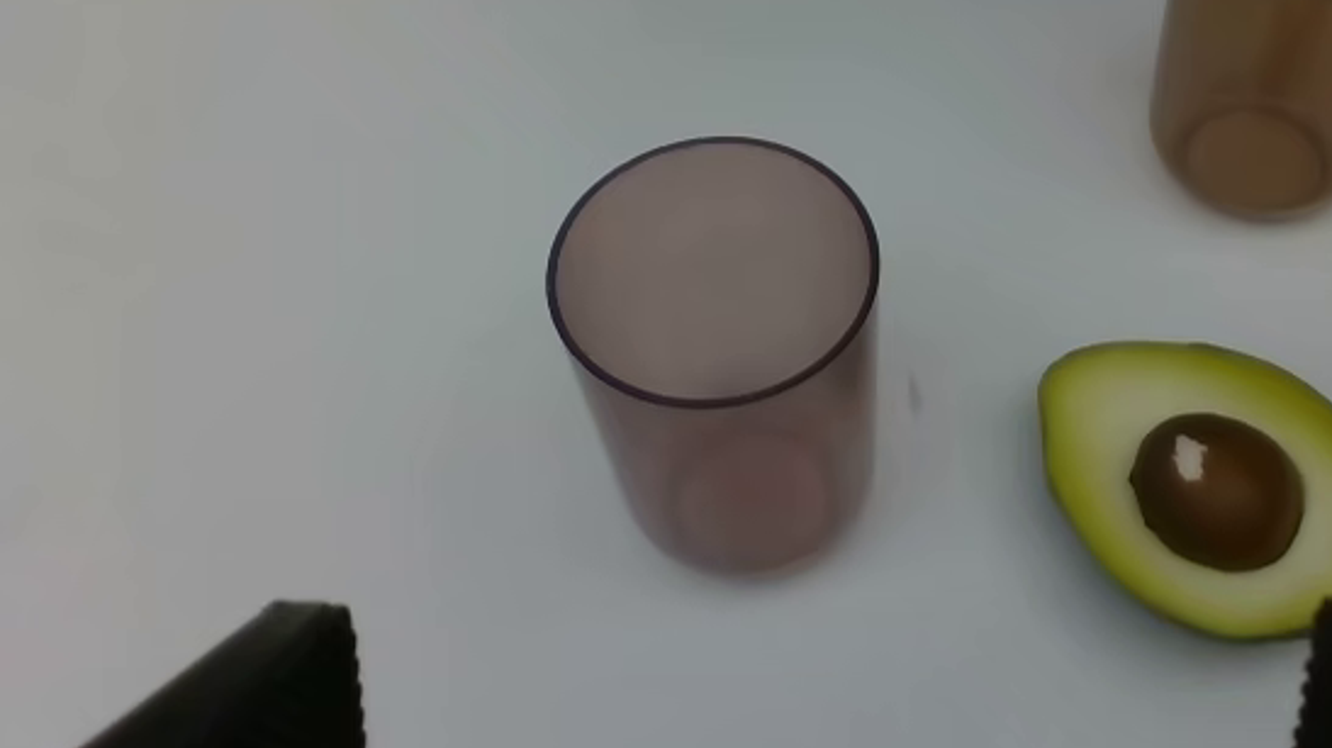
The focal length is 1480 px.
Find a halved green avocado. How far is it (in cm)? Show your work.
Location: (1221, 486)
Endpoints: (1219, 349), (1219, 634)
Apparent span = 634 − 349 = 285 px
Physical span ≈ 7.1 cm
Distance from the camera = focal length × physical span ÷ apparent span = 1480 × 7.1 ÷ 285 = 36.9 cm
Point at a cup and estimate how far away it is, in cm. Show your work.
Location: (717, 266)
Endpoints: (713, 140), (713, 571)
Apparent span = 571 − 140 = 431 px
Physical span ≈ 11.0 cm
Distance from the camera = focal length × physical span ÷ apparent span = 1480 × 11.0 ÷ 431 = 37.8 cm
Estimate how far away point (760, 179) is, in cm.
34.8
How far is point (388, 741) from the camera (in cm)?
36.4
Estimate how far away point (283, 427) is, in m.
0.42
